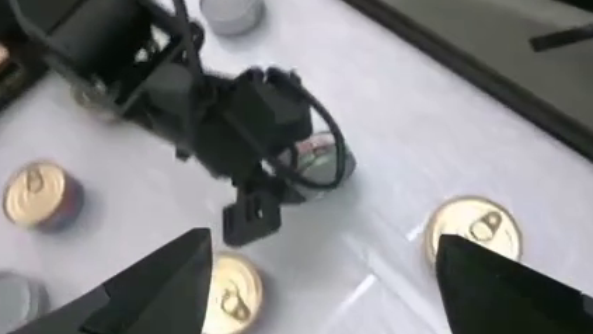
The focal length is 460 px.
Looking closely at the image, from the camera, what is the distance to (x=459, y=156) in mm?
508

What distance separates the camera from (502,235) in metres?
0.422

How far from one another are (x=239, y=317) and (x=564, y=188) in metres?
0.356

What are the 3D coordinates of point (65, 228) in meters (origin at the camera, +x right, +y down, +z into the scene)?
(-0.294, 0.078, 0.566)

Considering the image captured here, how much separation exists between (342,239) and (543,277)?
416 mm

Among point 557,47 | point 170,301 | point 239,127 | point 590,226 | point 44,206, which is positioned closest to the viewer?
point 170,301

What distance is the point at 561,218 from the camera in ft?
1.509

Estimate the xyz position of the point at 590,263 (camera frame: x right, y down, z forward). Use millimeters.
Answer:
(283, 92, 438)

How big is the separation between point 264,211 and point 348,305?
0.161 meters

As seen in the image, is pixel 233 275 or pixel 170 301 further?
pixel 233 275

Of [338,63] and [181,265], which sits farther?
[338,63]

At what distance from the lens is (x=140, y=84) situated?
0.308m

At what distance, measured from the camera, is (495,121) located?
516mm

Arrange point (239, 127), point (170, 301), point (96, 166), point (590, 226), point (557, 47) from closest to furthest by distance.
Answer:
point (170, 301)
point (239, 127)
point (590, 226)
point (96, 166)
point (557, 47)

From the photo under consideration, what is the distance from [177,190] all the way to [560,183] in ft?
1.412

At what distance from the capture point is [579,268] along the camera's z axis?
43.7 cm

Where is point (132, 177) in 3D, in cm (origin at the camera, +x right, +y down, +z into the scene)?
(-21.2, 1.4, 57.9)

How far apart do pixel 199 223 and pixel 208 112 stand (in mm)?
271

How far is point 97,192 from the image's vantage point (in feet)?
1.903

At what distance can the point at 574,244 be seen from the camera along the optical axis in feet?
1.467

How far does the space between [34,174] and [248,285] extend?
320 millimetres

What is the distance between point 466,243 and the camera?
0.099m

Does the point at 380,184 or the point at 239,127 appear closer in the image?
the point at 239,127
